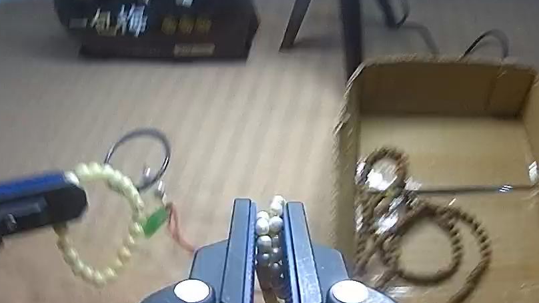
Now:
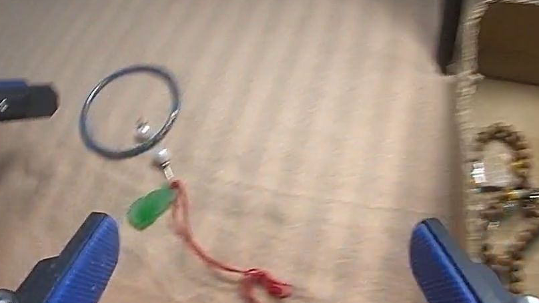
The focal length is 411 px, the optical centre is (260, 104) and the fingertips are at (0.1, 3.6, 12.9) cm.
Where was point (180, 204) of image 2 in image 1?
[172, 217]
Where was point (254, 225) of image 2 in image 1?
[219, 228]
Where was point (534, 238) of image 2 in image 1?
[412, 225]
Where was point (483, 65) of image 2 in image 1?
[377, 107]
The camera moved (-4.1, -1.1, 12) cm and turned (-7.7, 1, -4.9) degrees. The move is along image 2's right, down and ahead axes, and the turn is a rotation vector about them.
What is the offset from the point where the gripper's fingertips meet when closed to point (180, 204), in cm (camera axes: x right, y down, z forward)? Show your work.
Same point in image 1: (172, 217)
Lens distortion: too large to triangulate
Estimated depth ≈ 21.8 cm
Right of the camera ≈ -4.4 cm
Down from the camera ≈ 5.5 cm
From the fingertips = (right, down, depth) − fingertips = (-4.4, 5.5, 21.8) − (0.1, 3.6, 12.9) = (-4.5, 1.9, 8.9) cm
Between the fingers? no
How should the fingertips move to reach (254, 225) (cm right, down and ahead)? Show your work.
Same point in image 1: (219, 228)
Lens distortion: small
Without the rotation = (219, 228) rotated by (7.7, -1, 4.9) degrees = (205, 166)
Parallax in y = 166 − 225 = -59 px
Pixels from centre = 166 − 104 = 62 px
Depth = (focal length × move down − pixels from centre × move ahead) / parallax = (411 × (-1.1) − 62 × 12) / (-59) = (-452.1 − 744) / (-59) = -1196.1 / (-59) = 20.3 cm
Right of the camera ≈ -0.3 cm
Down from the camera ≈ 6.2 cm
From the fingertips = (right, down, depth) − fingertips = (-0.3, 6.2, 20.3) − (0.1, 3.6, 12.9) = (-0.4, 2.6, 7.4) cm
Between the fingers? no
